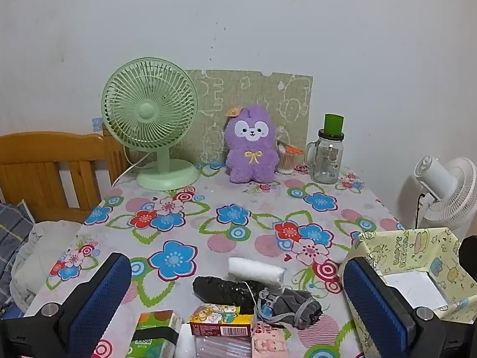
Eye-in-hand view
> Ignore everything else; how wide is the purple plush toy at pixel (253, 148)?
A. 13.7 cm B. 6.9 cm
A
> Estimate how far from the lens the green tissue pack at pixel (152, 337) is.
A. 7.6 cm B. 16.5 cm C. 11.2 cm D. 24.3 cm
D
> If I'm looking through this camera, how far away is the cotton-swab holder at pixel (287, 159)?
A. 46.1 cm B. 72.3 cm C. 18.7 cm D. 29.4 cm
B
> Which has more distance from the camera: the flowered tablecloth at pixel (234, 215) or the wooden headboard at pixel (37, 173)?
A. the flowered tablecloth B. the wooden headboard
B
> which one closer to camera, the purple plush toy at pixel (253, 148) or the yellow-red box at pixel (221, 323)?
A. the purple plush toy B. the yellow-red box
B
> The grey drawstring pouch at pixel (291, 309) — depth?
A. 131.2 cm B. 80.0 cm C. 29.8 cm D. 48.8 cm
C
